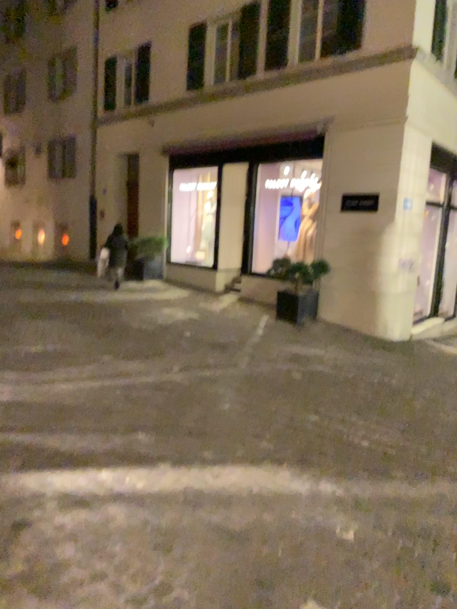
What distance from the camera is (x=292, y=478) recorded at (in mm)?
3121

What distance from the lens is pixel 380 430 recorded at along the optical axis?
4.36 m

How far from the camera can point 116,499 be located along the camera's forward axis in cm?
261

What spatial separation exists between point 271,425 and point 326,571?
193 cm

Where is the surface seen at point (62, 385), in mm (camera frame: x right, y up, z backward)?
(-1458, -771, -4461)

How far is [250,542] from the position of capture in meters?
2.33

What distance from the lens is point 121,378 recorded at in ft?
15.9

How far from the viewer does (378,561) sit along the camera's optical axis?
2.31 m

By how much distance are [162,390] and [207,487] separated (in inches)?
74.0

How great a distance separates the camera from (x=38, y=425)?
3.51 meters

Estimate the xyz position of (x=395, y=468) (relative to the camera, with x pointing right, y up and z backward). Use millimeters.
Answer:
(1158, -1181, -3504)

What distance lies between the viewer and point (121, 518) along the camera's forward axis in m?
2.42

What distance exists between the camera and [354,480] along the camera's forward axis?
3205 mm

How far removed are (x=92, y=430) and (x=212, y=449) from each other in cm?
84

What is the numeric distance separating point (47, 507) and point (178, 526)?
65cm

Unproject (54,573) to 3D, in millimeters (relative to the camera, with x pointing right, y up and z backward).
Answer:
(-671, -1070, -1969)
